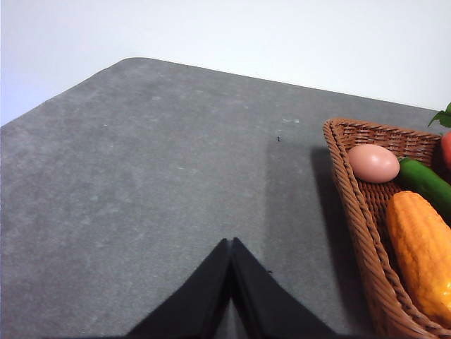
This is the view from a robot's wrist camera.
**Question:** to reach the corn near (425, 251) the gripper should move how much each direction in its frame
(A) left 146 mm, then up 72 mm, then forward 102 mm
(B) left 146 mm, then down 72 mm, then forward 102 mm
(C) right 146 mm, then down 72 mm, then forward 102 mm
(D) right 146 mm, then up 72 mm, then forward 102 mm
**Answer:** (C)

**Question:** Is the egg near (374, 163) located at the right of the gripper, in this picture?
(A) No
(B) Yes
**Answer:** (B)

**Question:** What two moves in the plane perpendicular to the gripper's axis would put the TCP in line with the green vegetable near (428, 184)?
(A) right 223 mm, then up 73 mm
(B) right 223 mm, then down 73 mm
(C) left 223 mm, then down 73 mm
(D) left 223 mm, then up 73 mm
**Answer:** (B)

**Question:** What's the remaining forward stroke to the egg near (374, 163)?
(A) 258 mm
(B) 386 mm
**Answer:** (A)

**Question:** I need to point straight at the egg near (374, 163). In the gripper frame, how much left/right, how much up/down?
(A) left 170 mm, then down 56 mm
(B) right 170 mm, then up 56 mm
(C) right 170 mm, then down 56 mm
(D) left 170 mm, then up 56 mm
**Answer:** (C)

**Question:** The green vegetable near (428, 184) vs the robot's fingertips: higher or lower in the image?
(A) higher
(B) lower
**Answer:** (A)

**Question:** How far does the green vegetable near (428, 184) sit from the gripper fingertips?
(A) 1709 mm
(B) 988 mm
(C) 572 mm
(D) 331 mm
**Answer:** (D)

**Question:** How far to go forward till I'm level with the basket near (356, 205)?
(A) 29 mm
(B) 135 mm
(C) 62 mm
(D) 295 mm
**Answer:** (B)

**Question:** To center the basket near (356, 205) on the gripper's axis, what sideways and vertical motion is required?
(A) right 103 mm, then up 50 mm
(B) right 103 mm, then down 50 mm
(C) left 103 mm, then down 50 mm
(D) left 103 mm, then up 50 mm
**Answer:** (B)

